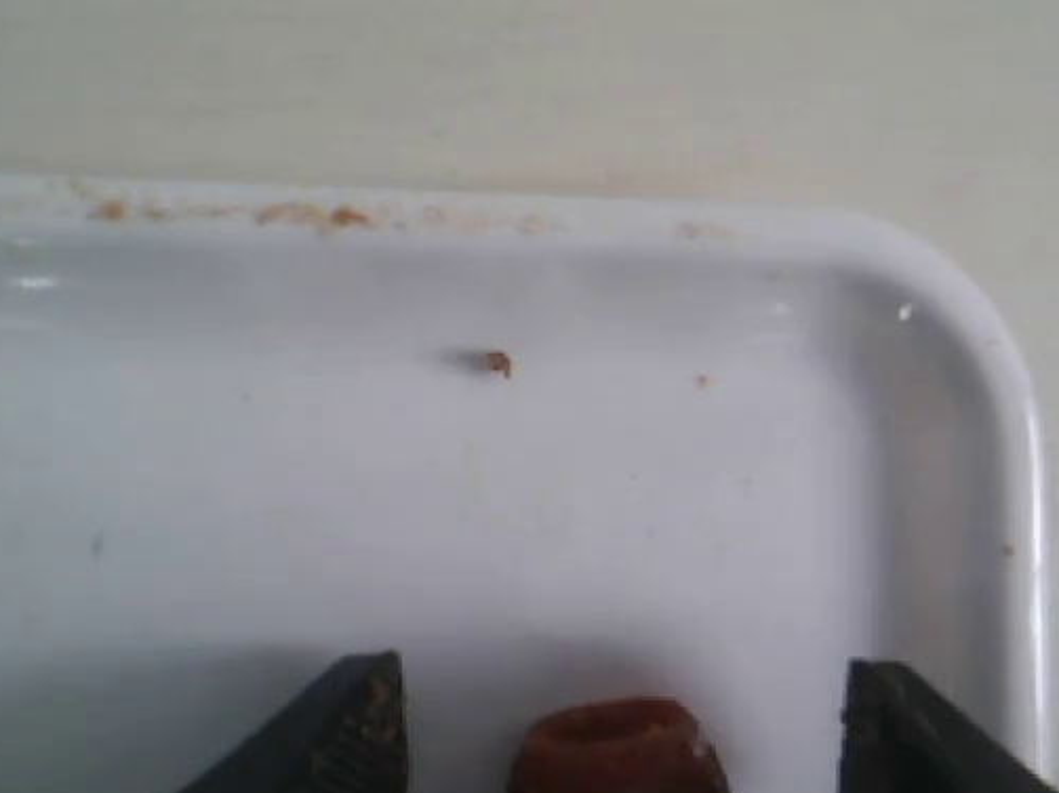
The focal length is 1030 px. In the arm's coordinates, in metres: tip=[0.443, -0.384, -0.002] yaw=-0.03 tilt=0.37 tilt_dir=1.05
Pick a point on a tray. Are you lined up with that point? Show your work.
Tray: pixel (249, 461)
Where the gripper would land: (635, 733)
Gap right in the image ≈ -0.045 m
Gap up in the image ≈ 0.031 m
Image right, in the arm's axes = (cos(yaw), sin(yaw)) = (cos(-0.03), sin(-0.03)) = (1.000, -0.030)
Image up, in the arm's axes = (-sin(yaw), cos(yaw)) = (0.030, 1.000)
Move = gap right * image right + gap up * image up = -0.045 * (1.000, -0.030) + 0.031 * (0.030, 1.000) = (-0.044, 0.032) m
Goal = tip + move = (0.443, -0.384) + (-0.044, 0.032) = (0.399, -0.352) m
Length of the move = sqrt((-0.044)^2 + 0.032^2) = 0.054 m
Lined up (within 0.02 m)? 0.054 >= 0.02, so no
